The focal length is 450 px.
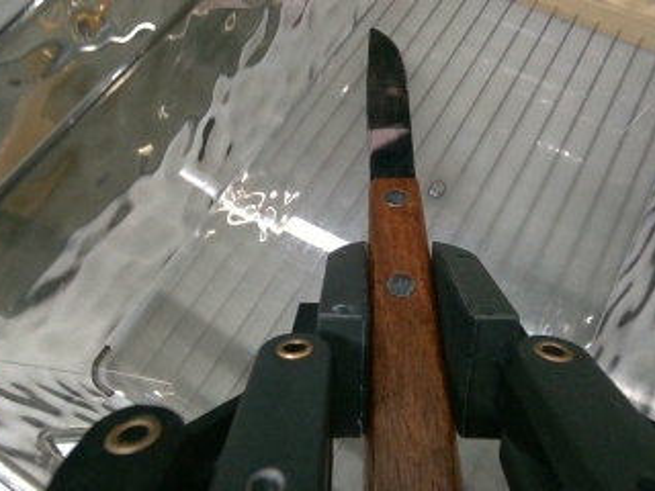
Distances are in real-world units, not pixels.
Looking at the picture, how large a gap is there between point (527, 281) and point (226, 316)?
0.369ft

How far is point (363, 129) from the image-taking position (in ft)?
0.62

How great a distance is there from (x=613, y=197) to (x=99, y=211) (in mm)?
183

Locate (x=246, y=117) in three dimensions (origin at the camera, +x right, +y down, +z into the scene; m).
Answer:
(-0.031, -0.049, 0.172)

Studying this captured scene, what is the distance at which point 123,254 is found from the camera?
151 mm

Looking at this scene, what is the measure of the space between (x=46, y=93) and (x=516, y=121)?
0.568 ft

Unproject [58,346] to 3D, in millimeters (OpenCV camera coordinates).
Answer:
(-85, 32, 146)

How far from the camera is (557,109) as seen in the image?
186 millimetres

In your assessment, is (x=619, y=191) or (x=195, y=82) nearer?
(x=195, y=82)

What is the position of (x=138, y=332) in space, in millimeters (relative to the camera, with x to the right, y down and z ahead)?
(-70, 32, 169)

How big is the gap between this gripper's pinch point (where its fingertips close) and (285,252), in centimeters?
7.0

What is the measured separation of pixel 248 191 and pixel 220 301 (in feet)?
0.15

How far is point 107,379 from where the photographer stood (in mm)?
164

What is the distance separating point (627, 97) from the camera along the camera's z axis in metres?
0.18

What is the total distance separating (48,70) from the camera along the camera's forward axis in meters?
0.14

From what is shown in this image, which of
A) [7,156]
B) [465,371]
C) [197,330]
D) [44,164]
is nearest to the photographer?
[465,371]

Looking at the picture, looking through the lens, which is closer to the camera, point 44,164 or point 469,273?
point 469,273

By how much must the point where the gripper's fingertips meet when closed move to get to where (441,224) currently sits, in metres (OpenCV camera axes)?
(0.029, -0.015, 0.060)

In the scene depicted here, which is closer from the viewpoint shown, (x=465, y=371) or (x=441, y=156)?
(x=465, y=371)

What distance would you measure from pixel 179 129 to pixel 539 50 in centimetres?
16.4

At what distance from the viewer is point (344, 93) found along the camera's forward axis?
19.8 cm

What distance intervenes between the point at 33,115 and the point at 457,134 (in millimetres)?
152

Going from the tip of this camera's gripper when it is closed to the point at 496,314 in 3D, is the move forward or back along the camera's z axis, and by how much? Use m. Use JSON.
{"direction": "back", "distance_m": 0.041}

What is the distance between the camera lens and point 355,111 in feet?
0.64

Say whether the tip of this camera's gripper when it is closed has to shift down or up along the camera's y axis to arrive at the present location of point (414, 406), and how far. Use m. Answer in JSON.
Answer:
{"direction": "down", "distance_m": 0.020}

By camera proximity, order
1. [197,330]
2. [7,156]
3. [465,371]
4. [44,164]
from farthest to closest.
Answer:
[197,330], [7,156], [44,164], [465,371]

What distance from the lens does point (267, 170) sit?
0.19 meters
